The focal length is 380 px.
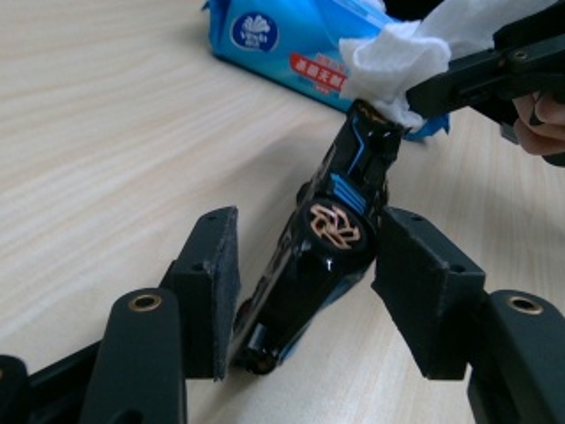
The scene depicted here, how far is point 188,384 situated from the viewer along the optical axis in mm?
130

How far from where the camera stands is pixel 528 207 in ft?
1.08

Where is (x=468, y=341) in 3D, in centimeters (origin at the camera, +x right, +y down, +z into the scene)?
(3.5, 2.5, 7.3)

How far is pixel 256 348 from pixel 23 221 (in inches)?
4.37

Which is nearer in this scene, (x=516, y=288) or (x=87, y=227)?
(x=87, y=227)

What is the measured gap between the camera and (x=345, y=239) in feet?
0.30

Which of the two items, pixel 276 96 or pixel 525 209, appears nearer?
pixel 276 96

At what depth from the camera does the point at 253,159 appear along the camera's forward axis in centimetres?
23.3

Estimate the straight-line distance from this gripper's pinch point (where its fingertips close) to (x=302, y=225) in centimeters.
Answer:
2.4

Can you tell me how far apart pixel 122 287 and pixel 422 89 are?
147mm

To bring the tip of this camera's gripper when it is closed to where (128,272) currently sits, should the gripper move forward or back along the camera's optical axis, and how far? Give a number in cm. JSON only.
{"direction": "forward", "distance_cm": 3.7}

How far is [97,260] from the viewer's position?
0.15 meters

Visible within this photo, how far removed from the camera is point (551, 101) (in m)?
0.18

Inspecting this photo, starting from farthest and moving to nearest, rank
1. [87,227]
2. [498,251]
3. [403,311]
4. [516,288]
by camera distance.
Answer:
[498,251] > [516,288] > [87,227] > [403,311]

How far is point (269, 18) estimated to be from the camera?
27.7cm

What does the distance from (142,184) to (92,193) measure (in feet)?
0.08

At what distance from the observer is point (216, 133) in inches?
9.31

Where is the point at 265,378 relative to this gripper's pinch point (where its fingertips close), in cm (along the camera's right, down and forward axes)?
(-1.4, 5.5, 2.8)

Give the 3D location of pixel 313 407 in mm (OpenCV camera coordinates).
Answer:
(11, 72, 140)

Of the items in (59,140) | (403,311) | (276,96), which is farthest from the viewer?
(276,96)

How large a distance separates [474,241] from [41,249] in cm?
25.1

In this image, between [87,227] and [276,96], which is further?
[276,96]

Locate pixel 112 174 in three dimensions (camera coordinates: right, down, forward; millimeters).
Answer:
(-82, -18, 182)

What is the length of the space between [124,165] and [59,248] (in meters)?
0.06

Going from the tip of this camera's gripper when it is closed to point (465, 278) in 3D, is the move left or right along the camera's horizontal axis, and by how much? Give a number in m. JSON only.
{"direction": "right", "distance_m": 0.025}

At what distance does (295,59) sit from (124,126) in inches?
5.74

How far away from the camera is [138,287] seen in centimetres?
14.7
